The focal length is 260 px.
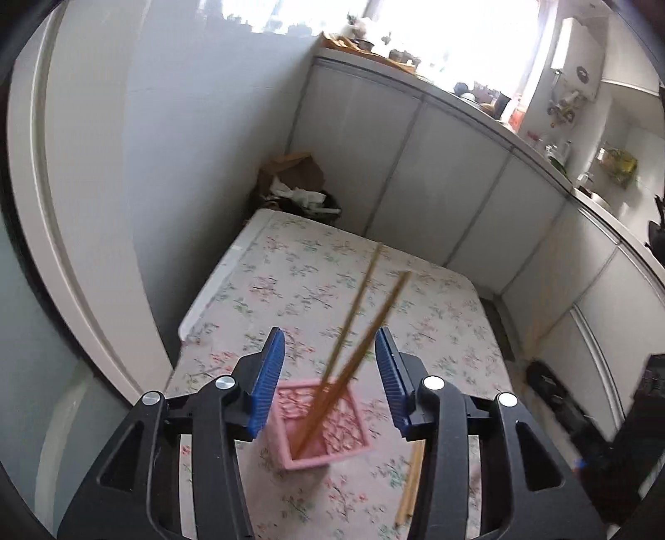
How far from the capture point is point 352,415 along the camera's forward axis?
0.20m

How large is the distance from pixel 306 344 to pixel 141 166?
1.088 feet

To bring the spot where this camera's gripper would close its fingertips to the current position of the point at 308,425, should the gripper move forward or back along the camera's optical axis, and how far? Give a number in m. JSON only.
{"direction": "forward", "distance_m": 0.072}

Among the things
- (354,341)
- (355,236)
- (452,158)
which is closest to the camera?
(354,341)

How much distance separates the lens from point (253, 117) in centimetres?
49.3

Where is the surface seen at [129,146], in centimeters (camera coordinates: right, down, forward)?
(-23.3, -14.4, 19.7)

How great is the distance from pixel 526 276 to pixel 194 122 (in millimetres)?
1343

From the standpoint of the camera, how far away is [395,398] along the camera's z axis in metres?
0.08

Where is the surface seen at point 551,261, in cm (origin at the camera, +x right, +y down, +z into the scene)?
(96.0, -4.7, 81.9)

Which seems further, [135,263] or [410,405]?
[135,263]

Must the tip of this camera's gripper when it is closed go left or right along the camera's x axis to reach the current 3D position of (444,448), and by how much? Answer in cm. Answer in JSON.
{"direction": "right", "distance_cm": 2.8}

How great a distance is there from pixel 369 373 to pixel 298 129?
0.84 m

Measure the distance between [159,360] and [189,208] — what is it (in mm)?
291

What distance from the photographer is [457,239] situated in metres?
0.99

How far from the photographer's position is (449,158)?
79.9 centimetres

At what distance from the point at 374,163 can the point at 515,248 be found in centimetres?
75.0

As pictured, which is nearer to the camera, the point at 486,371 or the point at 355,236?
the point at 486,371

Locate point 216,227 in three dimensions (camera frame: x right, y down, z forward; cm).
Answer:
(-27.2, -10.6, 55.1)

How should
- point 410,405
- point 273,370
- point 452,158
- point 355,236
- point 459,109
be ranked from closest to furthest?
point 410,405, point 273,370, point 355,236, point 459,109, point 452,158

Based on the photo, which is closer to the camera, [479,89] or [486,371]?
[486,371]

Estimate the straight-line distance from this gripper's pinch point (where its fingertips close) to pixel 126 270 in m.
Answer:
0.15

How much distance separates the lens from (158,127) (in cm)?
23.1

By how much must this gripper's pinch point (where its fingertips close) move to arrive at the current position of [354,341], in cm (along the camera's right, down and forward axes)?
(3.4, 7.1, 25.2)

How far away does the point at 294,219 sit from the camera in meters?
0.58

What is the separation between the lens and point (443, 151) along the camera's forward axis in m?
0.79

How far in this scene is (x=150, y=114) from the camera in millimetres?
204

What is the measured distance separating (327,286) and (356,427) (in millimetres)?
281
